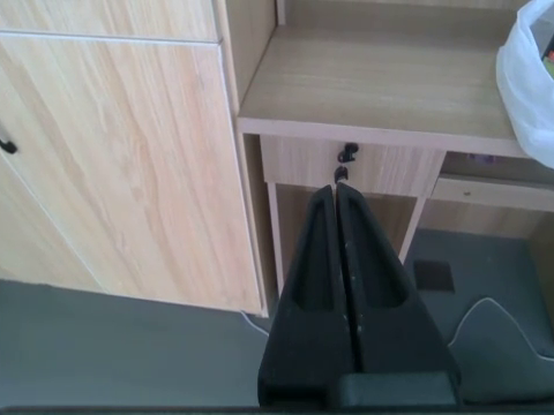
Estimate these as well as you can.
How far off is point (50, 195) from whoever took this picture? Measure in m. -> About 0.694 metres.
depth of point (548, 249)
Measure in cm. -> About 96.3 centimetres.
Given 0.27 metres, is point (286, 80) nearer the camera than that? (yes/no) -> No.
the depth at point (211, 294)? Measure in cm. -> About 86.4 centimetres.
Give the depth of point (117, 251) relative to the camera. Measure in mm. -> About 794 millimetres.
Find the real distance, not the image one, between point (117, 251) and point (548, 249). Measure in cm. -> About 104.4 centimetres.
